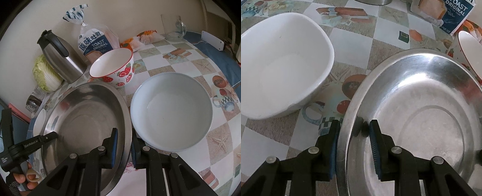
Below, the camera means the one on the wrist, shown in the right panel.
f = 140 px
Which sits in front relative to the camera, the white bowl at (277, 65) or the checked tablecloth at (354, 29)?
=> the white bowl
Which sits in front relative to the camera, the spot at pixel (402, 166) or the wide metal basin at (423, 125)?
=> the spot at pixel (402, 166)
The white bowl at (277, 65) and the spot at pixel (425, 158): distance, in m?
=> 0.217 m
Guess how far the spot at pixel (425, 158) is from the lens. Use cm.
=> 13.5 cm
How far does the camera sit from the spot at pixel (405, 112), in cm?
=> 14.8 cm
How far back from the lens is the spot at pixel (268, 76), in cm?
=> 15.4 cm
